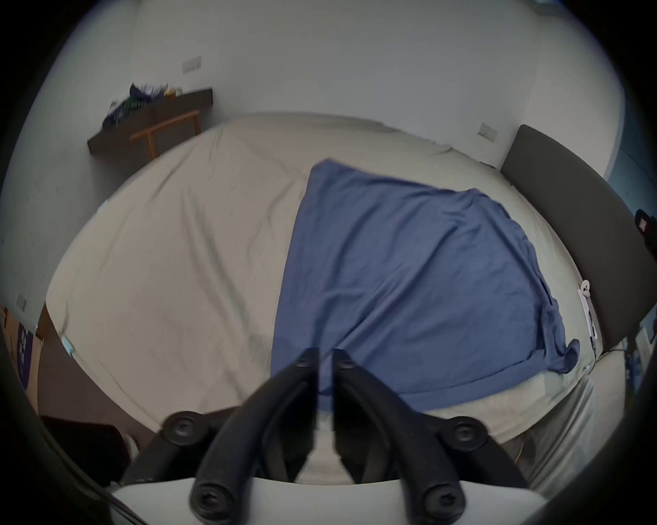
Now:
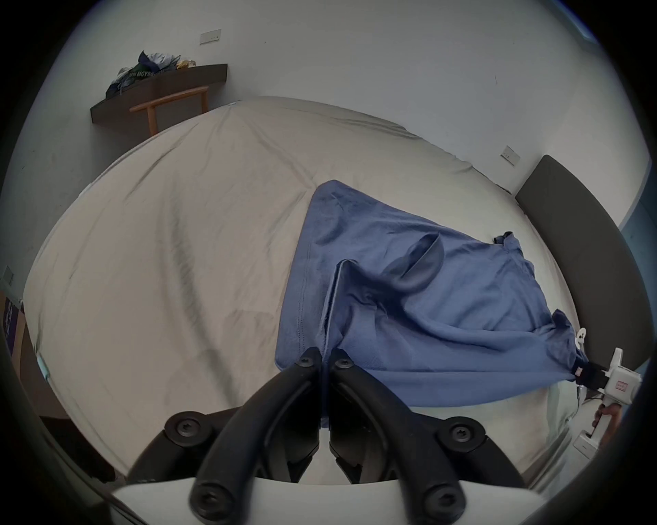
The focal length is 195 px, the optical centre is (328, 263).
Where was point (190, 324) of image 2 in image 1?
[214, 273]
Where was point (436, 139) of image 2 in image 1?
[414, 129]
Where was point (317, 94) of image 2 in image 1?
[298, 105]
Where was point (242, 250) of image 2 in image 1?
[251, 223]
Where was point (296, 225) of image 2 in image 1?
[290, 204]
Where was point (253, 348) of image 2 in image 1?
[263, 282]
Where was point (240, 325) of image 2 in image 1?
[252, 268]
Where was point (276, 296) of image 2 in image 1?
[279, 248]
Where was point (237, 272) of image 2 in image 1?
[249, 237]
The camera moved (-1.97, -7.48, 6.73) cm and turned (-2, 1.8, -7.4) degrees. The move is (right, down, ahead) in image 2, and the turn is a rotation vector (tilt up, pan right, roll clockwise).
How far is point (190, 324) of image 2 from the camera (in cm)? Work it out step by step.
In image 1: (214, 273)
Lens distortion: too large to triangulate
Depth by eye ≈ 15.5 cm
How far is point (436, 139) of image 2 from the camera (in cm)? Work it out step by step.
In image 1: (414, 129)
Lens distortion: too large to triangulate
Depth by eye ≈ 96.0 cm
